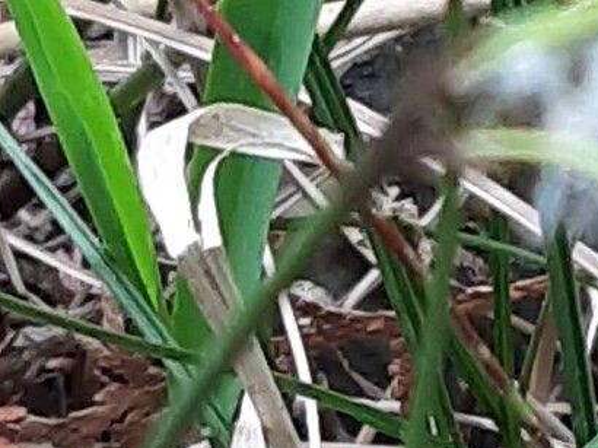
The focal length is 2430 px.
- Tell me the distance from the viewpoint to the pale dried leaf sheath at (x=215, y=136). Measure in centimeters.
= 36.1
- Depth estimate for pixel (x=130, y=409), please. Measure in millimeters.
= 515
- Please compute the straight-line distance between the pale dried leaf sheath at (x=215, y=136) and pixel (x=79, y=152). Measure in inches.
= 3.0
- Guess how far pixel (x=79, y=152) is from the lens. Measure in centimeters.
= 43.3
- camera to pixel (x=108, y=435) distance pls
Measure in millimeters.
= 532
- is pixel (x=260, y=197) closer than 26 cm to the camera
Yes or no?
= No.
